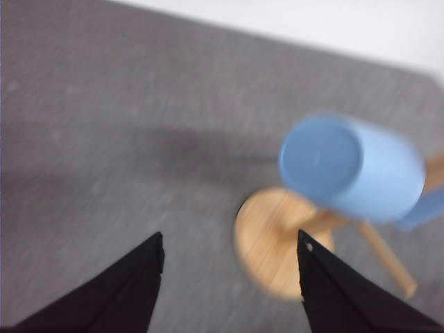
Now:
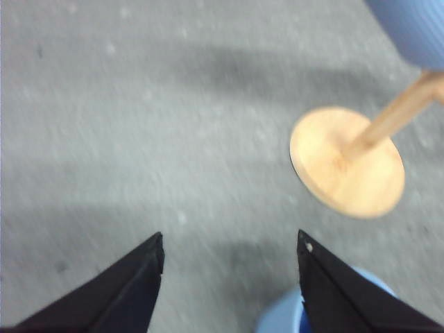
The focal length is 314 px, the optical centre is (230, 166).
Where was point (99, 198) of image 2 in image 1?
hidden
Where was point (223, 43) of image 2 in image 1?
[173, 122]
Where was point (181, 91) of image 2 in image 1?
[130, 179]
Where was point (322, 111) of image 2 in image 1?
[264, 195]
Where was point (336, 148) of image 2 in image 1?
[276, 234]
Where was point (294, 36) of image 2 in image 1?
[240, 112]
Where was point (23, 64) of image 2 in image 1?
out of view
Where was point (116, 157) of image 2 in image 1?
[60, 263]
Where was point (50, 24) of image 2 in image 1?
out of view
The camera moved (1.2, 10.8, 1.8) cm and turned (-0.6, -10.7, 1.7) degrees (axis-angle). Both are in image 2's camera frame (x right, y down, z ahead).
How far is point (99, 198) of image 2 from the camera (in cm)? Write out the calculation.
In image 1: hidden, so can't triangulate
Depth by eye ≈ 30.2 cm
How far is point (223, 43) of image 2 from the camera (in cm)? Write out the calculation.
In image 1: (173, 122)
Lens distortion: small
Corrected for the turn = (173, 122) rotated by (0.6, 10.7, -1.7) degrees = (231, 120)
Disparity in y = 120 − 43 = 77 px
Pixels from centre = 120 − 166 = -46 px
Depth = (focal length × move down − pixels from centre × move ahead) ÷ disparity = (314 × 10.8 − (-46) × 1.8) ÷ 77 = (3391.2 − (-82.8)) ÷ 77 = 3474 ÷ 77 = 45.1 cm
